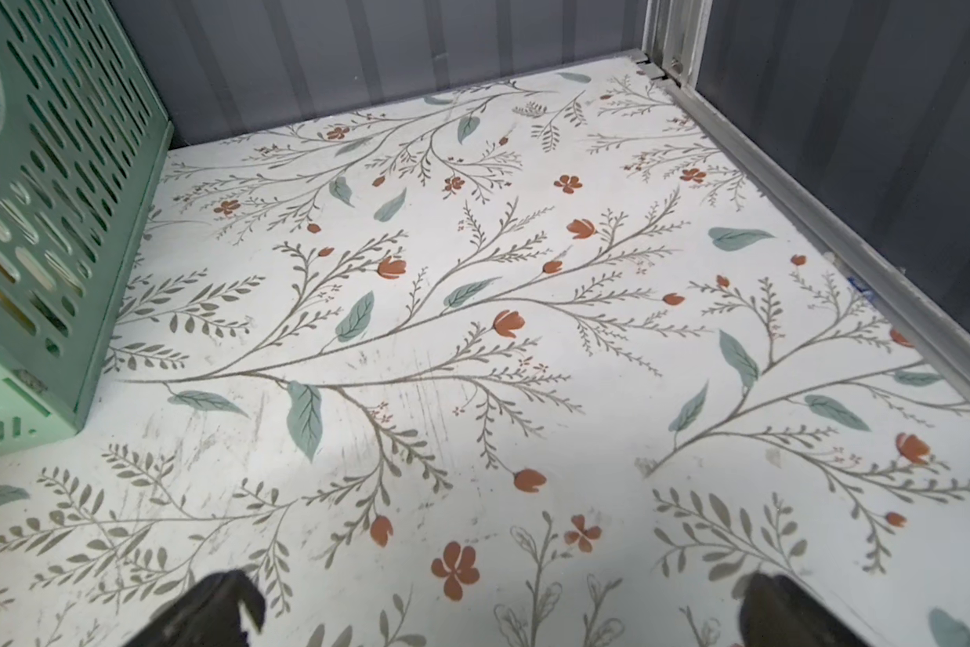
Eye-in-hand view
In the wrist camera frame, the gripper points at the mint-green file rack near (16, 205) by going up.
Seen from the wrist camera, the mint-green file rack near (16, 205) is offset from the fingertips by 21 cm to the left.
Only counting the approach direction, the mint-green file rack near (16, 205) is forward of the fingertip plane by 15 cm.
